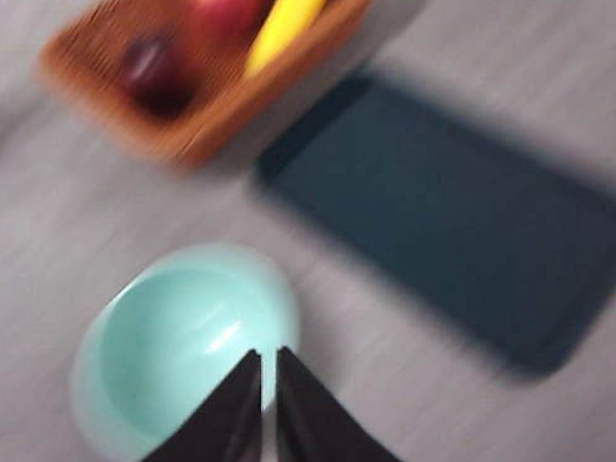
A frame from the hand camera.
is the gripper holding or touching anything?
its tips are right at the edge of the round teal thing, but it's not clear whether they're gripping it.
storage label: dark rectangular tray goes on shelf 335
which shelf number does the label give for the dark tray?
shelf 335
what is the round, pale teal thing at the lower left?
it's a bowl.
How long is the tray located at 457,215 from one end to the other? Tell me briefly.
The physical length of the tray located at 457,215 comes to roughly 0.272 metres.
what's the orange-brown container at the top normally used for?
holding fruit or small items
